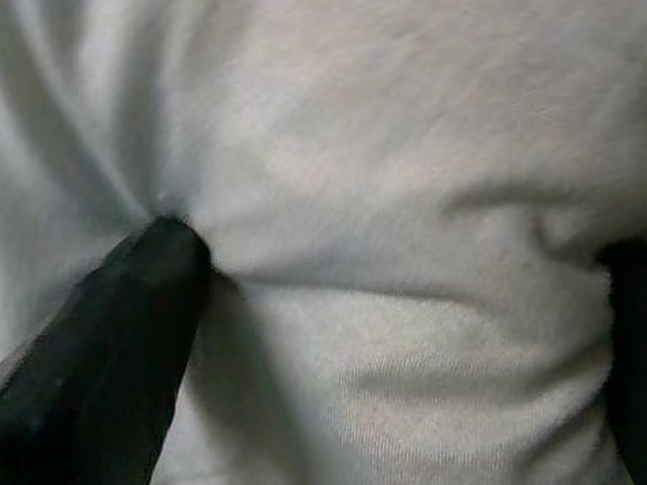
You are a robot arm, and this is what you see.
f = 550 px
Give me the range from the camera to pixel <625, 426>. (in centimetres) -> The camera is 8.0 centimetres from pixel <625, 426>.
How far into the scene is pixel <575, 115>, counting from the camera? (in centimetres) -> Somewhere near 6.0 centimetres.
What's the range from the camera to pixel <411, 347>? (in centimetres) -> 7.5 centimetres from the camera.
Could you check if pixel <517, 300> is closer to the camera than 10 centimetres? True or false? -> True.
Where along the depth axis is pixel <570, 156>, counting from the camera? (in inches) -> Roughly 2.4 inches.
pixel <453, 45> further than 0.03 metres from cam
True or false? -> True.
